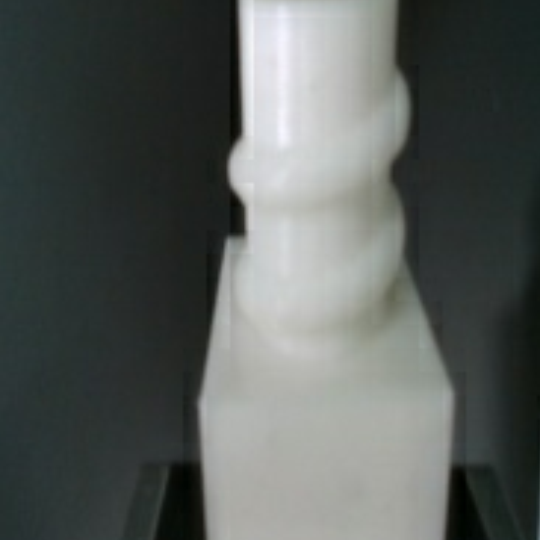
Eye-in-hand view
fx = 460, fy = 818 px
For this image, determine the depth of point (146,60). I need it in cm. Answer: 14.4
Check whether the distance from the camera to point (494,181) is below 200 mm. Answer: Yep.
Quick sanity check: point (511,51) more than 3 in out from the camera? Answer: Yep.
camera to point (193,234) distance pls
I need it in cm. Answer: 15.4
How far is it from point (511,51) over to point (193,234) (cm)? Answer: 11.1
